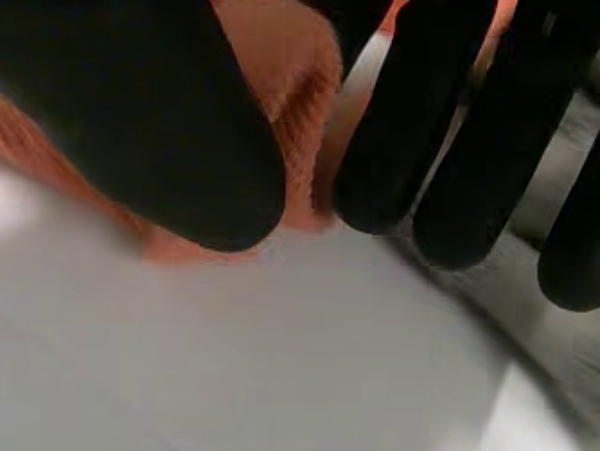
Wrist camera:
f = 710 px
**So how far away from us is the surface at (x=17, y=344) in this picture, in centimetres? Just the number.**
11.3

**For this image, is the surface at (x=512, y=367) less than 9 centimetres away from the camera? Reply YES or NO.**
NO

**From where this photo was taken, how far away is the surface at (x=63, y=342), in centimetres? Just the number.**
11.6

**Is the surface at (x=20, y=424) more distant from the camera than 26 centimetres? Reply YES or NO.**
NO

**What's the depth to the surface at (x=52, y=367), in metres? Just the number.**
0.113

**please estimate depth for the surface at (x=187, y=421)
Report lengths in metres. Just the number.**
0.118

